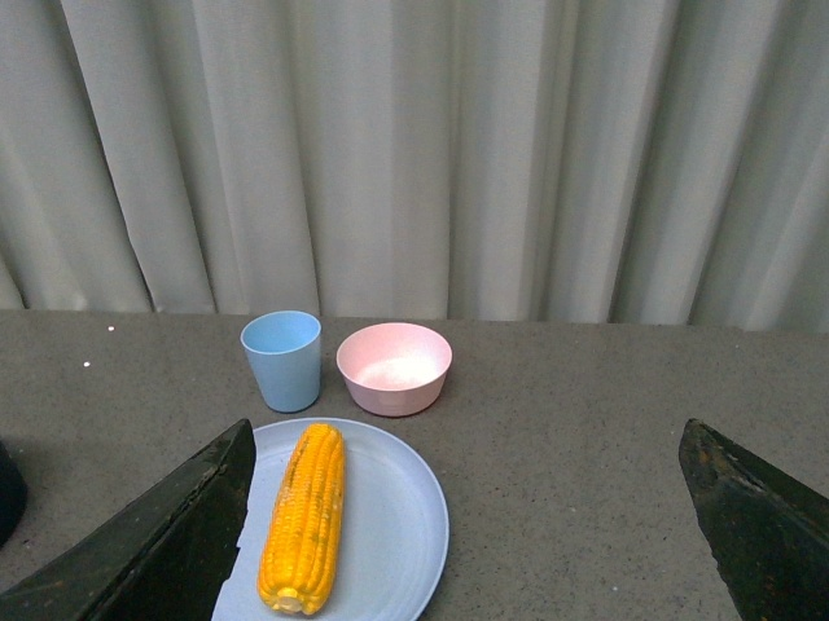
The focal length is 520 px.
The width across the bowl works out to 0.113 m.
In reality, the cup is 0.068 m wide.
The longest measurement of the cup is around 0.102 m.
